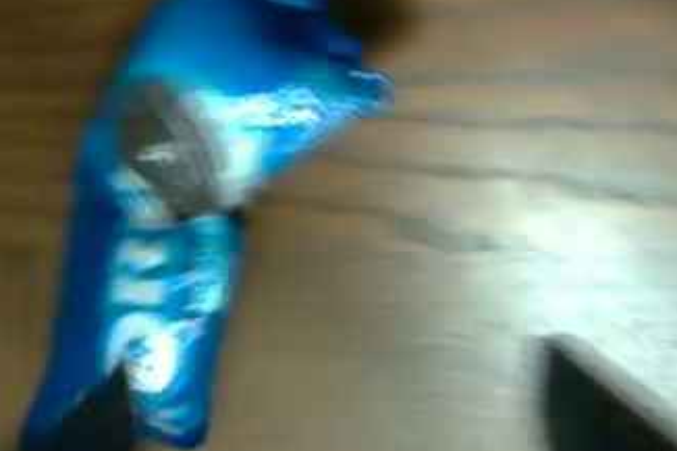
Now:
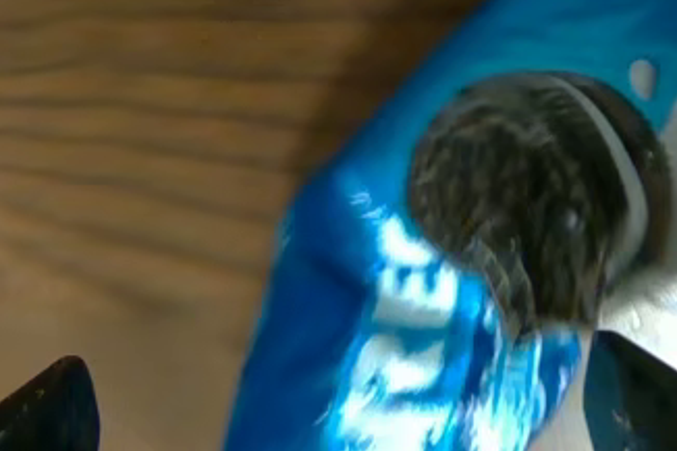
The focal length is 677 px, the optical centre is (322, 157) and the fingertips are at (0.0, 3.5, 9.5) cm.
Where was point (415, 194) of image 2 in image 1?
[124, 150]
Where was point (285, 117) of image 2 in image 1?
[74, 110]
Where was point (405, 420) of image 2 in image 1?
[149, 285]
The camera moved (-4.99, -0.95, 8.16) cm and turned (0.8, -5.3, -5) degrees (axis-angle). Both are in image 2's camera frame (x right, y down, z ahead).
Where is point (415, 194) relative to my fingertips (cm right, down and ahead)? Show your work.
Same point in image 1: (124, 150)
Lens distortion: small
Corrected for the turn = (124, 150) rotated by (-0.8, 5.3, 5) degrees = (191, 145)
Disparity in x = 191 - 415 = -224 px
Pixels from centre = 191 - 322 = -131 px
Depth = (focal length * move right - pixels from centre * move ahead) / disparity = (677 * (-4.99) - (-131) * 8.16) / (-224) = (-3378.23 - (-1068.96)) / (-224) = -2309.27 / (-224) = 10.3 cm
Right of the camera = (x - centre x) * depth / focal length = (415 - 322) * 10.3 / 677 = 1.4 cm
Down from the camera = (y - centre y) * depth / focal length = (194 - 157) * 10.3 / 677 = 0.6 cm
From the fingertips = (right, down, depth) - fingertips = (1.4, 0.6, 10.3) - (0.0, 3.5, 9.5) = (1.4, -2.9, 0.8) cm
Is that point where the fingertips would close? no
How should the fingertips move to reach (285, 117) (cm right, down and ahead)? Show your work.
Same point in image 1: (74, 110)
Lens distortion: small
Corrected for the turn = (74, 110) rotated by (-0.8, 5.3, 5) degrees = (147, 103)
Disparity in x = 147 - 285 = -138 px
Pixels from centre = 147 - 322 = -175 px
Depth = (focal length * move right - pixels from centre * move ahead) / disparity = (677 * (-4.99) - (-175) * 8.16) / (-138) = (-3378.23 - (-1428)) / (-138) = -1950.23 / (-138) = 14.1 cm
Right of the camera = (x - centre x) * depth / focal length = (285 - 322) * 14.1 / 677 = -0.8 cm
Down from the camera = (y - centre y) * depth / focal length = (117 - 157) * 14.1 / 677 = -0.8 cm
From the fingertips = (right, down, depth) - fingertips = (-0.8, -0.8, 14.1) - (0.0, 3.5, 9.5) = (-0.8, -4.3, 4.6) cm
Is that point where the fingertips would close? no
